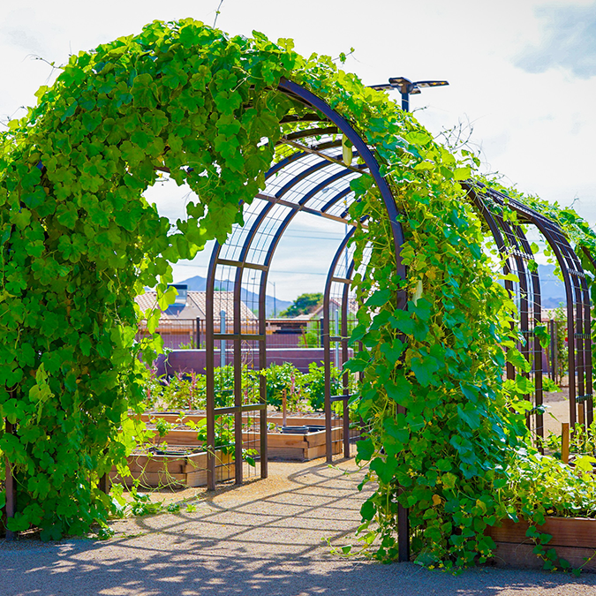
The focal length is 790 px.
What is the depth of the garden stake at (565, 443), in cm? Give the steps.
Opposite edges: (565, 422), (565, 463)
True size ~ 27.0 cm
Size in pixels = 463 - 422 = 41 px
Distance from the camera = focal length * true size / size in pixels = 790 * 27.0 / 41 = 520.2 cm
